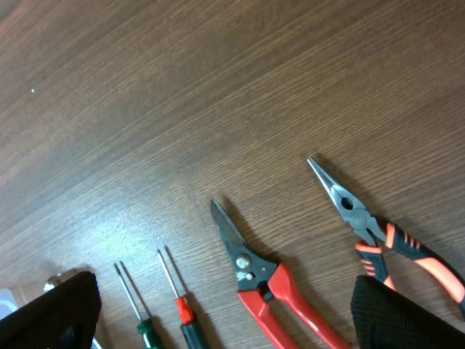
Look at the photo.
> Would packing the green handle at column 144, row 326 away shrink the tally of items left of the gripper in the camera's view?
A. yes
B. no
A. yes
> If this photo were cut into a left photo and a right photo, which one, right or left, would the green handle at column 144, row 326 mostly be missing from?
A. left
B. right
B. right
